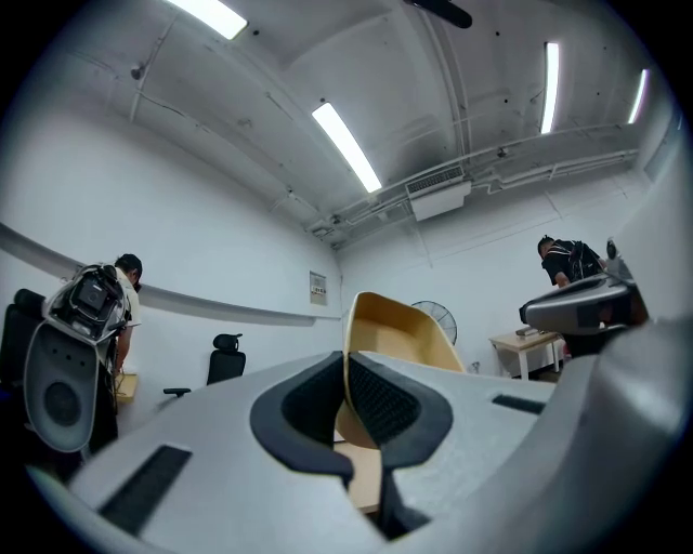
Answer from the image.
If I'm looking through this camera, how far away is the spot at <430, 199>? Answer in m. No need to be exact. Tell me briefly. The depth is 2.3 metres.
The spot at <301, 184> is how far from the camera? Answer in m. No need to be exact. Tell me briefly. It's about 2.4 metres away.
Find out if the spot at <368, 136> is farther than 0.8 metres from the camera Yes.
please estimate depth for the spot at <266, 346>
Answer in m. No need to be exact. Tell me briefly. It's 1.9 metres away.
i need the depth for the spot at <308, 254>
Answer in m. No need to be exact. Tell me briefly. Depth: 2.9 metres.
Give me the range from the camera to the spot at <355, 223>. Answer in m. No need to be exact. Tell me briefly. The depth is 3.1 metres.
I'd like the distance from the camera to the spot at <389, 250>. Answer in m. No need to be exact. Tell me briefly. About 3.1 metres from the camera.
